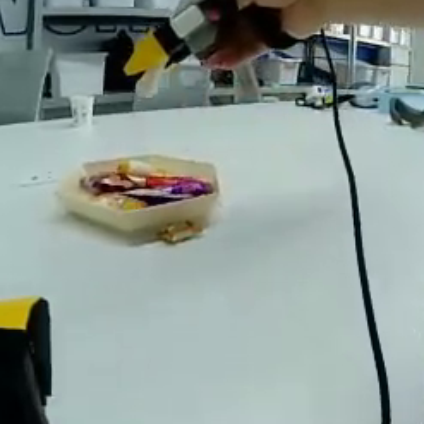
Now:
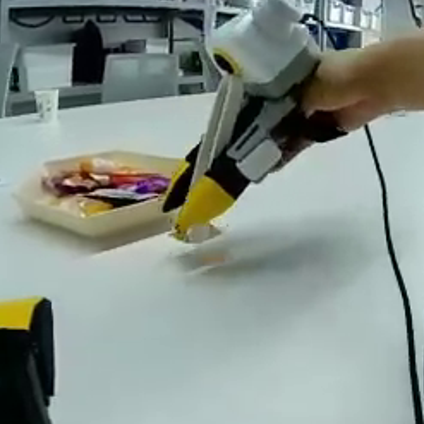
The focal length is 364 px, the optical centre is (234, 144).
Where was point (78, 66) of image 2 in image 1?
[109, 75]
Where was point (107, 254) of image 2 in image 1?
[142, 248]
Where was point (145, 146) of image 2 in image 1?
[179, 151]
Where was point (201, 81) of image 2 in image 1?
[232, 93]
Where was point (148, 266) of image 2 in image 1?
[181, 260]
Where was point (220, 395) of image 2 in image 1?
[243, 373]
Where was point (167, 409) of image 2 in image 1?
[194, 383]
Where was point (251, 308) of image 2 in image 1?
[275, 299]
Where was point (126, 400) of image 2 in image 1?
[156, 374]
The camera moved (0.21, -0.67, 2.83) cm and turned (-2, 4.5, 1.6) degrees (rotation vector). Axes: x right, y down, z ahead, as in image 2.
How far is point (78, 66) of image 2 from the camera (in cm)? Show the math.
Match in image 1: (109, 75)
Lens distortion: too large to triangulate
Estimated depth ≈ 241.6 cm
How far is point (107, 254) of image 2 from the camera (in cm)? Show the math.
Match in image 1: (142, 248)
Lens distortion: too large to triangulate
Estimated depth ≈ 30.8 cm
